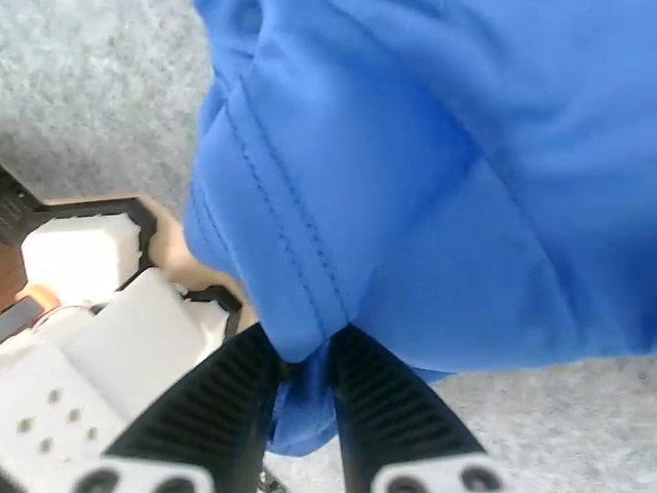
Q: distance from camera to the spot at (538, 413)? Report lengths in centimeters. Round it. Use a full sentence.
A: Along the camera's viewing axis, the spot at (538, 413) is 19 cm out.
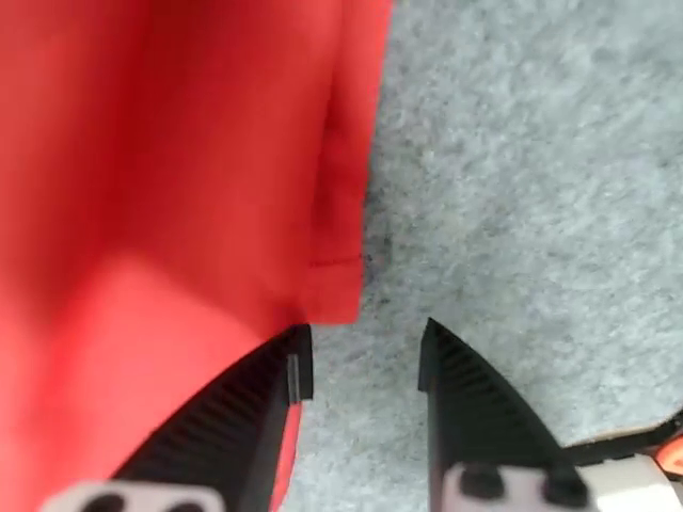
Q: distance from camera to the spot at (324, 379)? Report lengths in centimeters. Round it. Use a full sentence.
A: Along the camera's viewing axis, the spot at (324, 379) is 16 cm out.
